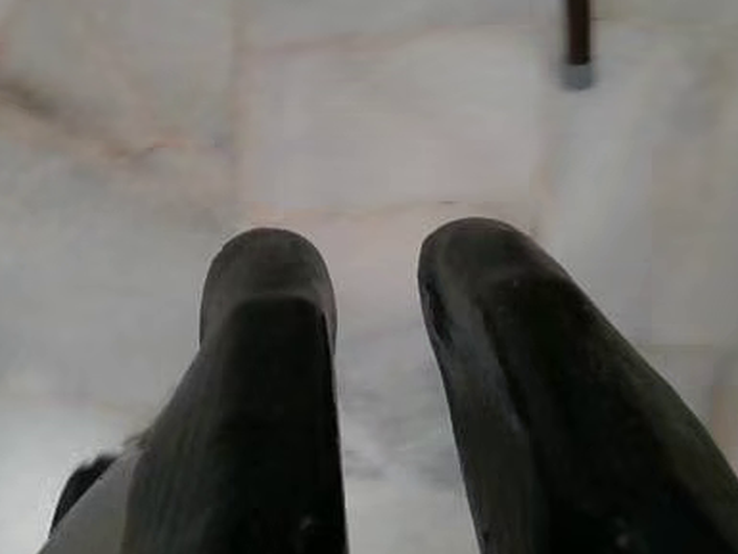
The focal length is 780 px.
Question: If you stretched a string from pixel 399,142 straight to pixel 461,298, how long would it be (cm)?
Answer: Somewhere around 57.9 cm.

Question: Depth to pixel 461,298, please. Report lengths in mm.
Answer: Approximately 83 mm.

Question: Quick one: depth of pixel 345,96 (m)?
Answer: Roughly 0.641 m from the viewpoint.

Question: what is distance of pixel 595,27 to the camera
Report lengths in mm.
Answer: The camera is 665 mm from pixel 595,27.

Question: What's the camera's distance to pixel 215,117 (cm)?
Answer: 62.6 cm, roughly.

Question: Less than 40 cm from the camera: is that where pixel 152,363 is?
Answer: No.

